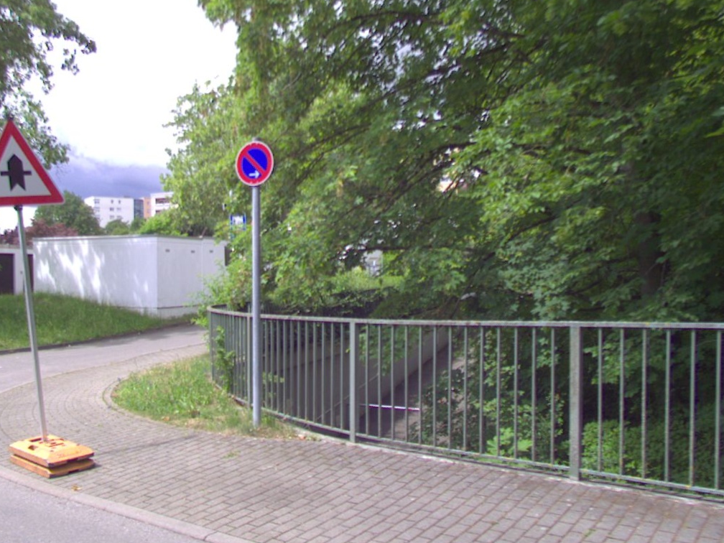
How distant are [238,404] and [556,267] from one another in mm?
4114

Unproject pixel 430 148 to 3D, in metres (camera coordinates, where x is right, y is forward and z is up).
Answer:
(0.78, 8.70, 1.40)

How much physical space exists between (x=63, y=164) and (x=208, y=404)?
14.5m

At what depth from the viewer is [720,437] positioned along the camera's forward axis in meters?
8.50

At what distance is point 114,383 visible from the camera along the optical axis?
34.4 feet

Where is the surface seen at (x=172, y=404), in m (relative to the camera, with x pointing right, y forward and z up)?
(-2.20, 8.07, -1.50)

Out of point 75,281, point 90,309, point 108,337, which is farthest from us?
point 75,281

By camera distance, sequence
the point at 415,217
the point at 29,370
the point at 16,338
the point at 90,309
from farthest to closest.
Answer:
1. the point at 90,309
2. the point at 16,338
3. the point at 29,370
4. the point at 415,217

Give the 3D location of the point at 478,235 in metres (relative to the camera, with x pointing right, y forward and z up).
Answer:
(1.45, 9.44, 0.44)

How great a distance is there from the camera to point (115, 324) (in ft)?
72.6

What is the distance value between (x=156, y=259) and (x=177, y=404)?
1720 centimetres

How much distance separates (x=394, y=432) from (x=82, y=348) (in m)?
8.53

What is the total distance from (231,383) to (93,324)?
1499 cm

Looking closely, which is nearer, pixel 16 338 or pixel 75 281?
pixel 16 338

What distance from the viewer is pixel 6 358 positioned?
16108mm

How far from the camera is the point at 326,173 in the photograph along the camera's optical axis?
312 inches

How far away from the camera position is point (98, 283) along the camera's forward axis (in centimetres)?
2531

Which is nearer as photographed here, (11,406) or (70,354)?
(11,406)

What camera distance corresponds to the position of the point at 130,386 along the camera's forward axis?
32.1 feet

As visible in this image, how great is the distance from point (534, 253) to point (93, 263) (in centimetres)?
1881

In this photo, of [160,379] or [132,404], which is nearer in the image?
[132,404]

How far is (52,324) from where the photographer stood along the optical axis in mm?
20830

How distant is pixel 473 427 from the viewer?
11.1 meters
